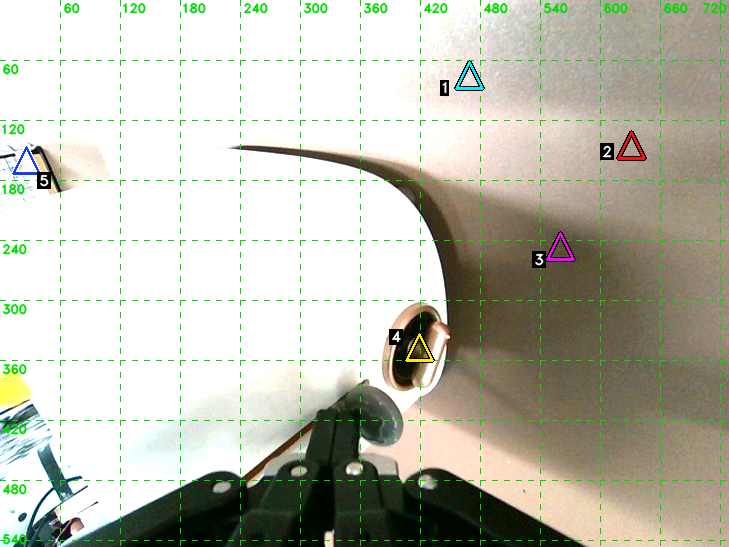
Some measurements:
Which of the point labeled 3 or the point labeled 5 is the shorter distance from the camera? The point labeled 3
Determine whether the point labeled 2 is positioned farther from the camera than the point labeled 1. No
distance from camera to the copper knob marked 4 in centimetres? 19.0 centimeters
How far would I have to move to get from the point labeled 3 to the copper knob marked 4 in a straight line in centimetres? 7.1 centimeters
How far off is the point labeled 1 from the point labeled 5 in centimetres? 77.9 centimeters
